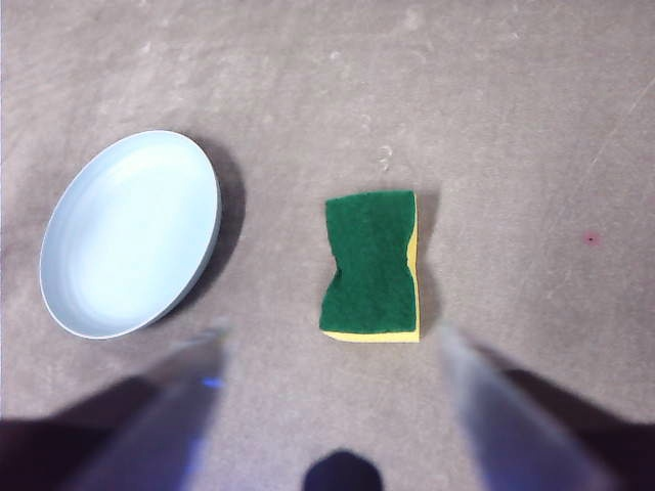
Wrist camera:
Taken left-right from the claw, the cloth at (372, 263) is located 0.025 m to the right.
The depth of the cloth is 0.309 m.
